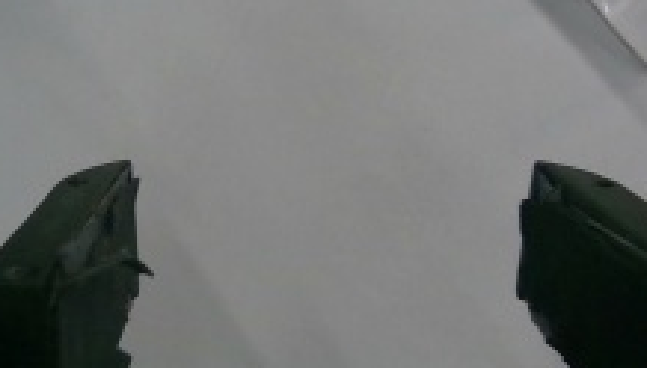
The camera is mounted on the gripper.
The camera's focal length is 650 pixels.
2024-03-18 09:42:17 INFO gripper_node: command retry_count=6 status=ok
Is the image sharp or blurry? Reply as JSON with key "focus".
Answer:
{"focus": "blurry"}
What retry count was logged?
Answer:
The logged retry count was 6.
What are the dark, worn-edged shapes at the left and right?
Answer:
They are the two fingers of a gripper.
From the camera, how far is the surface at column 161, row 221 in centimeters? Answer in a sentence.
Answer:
Along the camera's viewing axis, the surface at column 161, row 221 is 17.5 centimeters out.
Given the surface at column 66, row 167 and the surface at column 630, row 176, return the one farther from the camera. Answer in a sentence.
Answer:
Comparing the surface at column 66, row 167 with the surface at column 630, row 176, the object at greater depth is the surface at column 630, row 176.
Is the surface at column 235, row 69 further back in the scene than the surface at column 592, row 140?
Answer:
No
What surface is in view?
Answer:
A plain, pale grey or white surface
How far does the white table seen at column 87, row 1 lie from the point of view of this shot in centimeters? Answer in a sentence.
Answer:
The range from the camera to the white table seen at column 87, row 1 is 19.7 centimeters.
